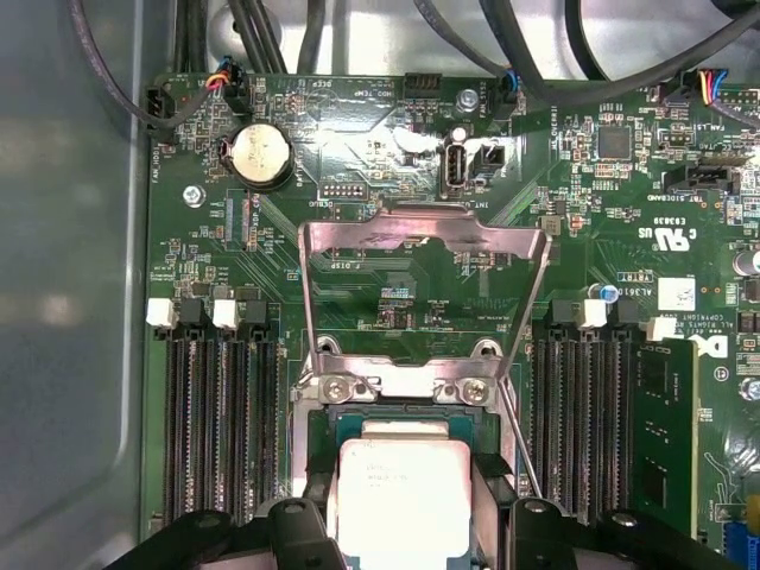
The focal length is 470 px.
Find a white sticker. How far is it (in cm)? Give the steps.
Pixel: (677, 291)
Edge pixels: (658, 294), (695, 294)
Size in the image = 695 − 658 = 37 px
Physical size ≈ 1.3 cm
Depth = focal length × physical size / size in the image = 470 × 1.3 / 37 = 16.5 cm
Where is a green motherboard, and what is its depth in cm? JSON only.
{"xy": [584, 175], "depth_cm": 16.7}
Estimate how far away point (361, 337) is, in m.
0.165
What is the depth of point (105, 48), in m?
0.144
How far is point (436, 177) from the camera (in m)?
0.166
